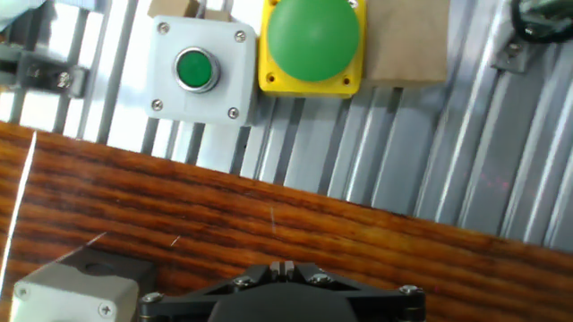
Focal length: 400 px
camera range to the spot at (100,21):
0.347 m
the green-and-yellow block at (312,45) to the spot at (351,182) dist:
0.142 m
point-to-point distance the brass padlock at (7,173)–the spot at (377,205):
not in the image
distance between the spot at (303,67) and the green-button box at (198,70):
0.069 m
